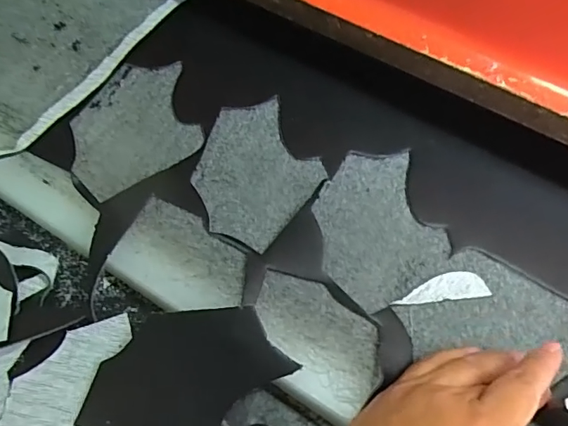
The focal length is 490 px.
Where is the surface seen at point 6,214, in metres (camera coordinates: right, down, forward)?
(-0.224, 0.001, 0.382)

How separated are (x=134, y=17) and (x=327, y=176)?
0.24m

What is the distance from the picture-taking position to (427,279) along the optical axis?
13.83 inches

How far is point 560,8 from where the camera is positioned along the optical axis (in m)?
0.32

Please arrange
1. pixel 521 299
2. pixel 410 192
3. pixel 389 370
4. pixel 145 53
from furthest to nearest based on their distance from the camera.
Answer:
pixel 145 53
pixel 410 192
pixel 521 299
pixel 389 370

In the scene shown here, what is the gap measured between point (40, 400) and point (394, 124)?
0.34 metres

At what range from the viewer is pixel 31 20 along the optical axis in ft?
1.42

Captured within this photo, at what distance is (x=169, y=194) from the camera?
36.5 cm

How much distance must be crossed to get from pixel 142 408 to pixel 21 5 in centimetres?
37.7

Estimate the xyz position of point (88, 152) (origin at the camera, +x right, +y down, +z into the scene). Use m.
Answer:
(-0.154, -0.048, 0.376)

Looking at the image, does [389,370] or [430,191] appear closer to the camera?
[389,370]

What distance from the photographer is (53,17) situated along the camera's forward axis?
17.09 inches

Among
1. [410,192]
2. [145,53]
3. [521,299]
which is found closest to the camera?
[521,299]

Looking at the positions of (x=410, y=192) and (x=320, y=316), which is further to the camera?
(x=410, y=192)

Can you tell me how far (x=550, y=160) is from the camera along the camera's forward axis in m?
0.40

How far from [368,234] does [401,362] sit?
94 mm

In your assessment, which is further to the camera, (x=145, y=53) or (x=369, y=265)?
(x=145, y=53)

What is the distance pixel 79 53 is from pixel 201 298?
25.0cm

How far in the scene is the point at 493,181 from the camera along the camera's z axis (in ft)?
1.29

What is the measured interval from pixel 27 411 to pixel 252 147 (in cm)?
24.5

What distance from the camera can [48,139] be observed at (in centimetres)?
37.7

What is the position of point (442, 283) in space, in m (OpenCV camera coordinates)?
(0.111, 0.049, 0.348)

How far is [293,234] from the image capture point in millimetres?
359
